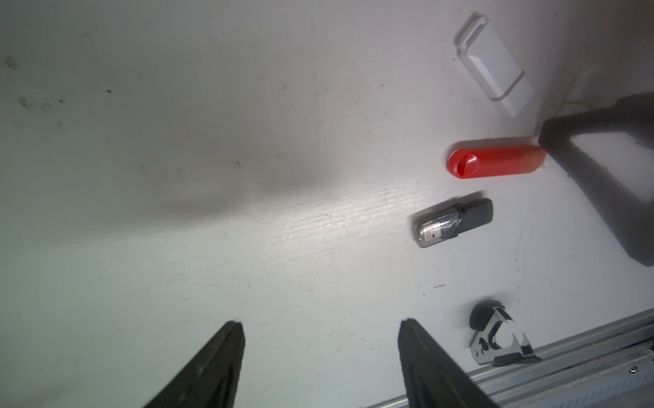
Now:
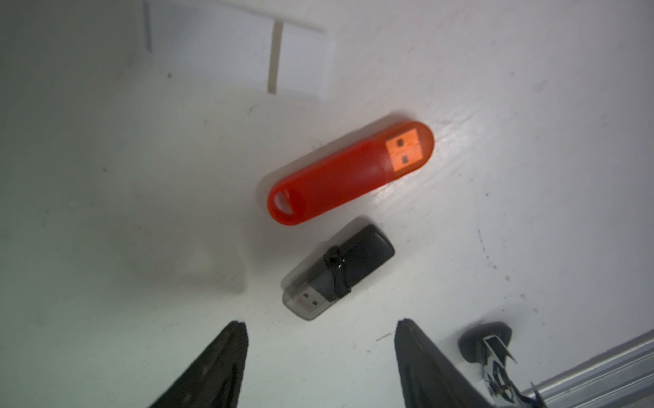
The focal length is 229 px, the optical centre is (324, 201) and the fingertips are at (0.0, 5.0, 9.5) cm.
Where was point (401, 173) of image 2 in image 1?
[520, 172]
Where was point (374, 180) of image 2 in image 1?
[509, 169]
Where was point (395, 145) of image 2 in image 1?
[527, 155]
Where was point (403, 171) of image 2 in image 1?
[522, 171]
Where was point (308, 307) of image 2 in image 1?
[428, 237]
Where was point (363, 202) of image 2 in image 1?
[492, 182]
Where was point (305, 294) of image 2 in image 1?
[432, 227]
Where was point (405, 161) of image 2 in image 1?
[526, 166]
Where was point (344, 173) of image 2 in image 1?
[501, 158]
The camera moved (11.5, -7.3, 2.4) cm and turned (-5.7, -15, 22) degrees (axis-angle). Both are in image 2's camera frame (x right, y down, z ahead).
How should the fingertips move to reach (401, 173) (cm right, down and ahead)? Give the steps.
Same point in image 1: (520, 172)
Lens distortion: small
Corrected for the turn = (520, 172) rotated by (5.7, 15, -22) degrees = (625, 21)
Disparity in x = 625 − 401 = 224 px
Pixels from centre = 625 − 324 = 301 px
Depth = (focal length × move right − pixels from centre × move ahead) ÷ disparity = (229 × 11.5 − 301 × 2.4) ÷ 224 = (2633.5 − 722.4) ÷ 224 = 1911.1 ÷ 224 = 8.5 cm
Right of the camera = (x − centre x) × depth ÷ focal length = (401 − 324) × 8.5 ÷ 229 = 2.9 cm
Down from the camera = (y − centre y) × depth ÷ focal length = (173 − 201) × 8.5 ÷ 229 = -1.0 cm
Offset = (right, down, depth) − fingertips = (2.9, -1.0, 8.5) − (0.0, 5.0, 9.5) = (2.9, -6.0, -1.0) cm
Between the fingers? no
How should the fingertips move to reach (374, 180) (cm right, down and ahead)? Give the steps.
Same point in image 1: (509, 169)
Lens distortion: small
Corrected for the turn = (509, 169) rotated by (5.7, 15, -22) degrees = (605, 26)
Disparity in x = 605 − 374 = 231 px
Pixels from centre = 605 − 324 = 281 px
Depth = (focal length × move right − pixels from centre × move ahead) ÷ disparity = (229 × 11.5 − 281 × 2.4) ÷ 231 = (2633.5 − 674.4) ÷ 231 = 1959.1 ÷ 231 = 8.5 cm
Right of the camera = (x − centre x) × depth ÷ focal length = (374 − 324) × 8.5 ÷ 229 = 1.9 cm
Down from the camera = (y − centre y) × depth ÷ focal length = (180 − 201) × 8.5 ÷ 229 = -0.8 cm
Offset = (right, down, depth) − fingertips = (1.9, -0.8, 8.5) − (0.0, 5.0, 9.5) = (1.9, -5.8, -1.0) cm
Between the fingers? no
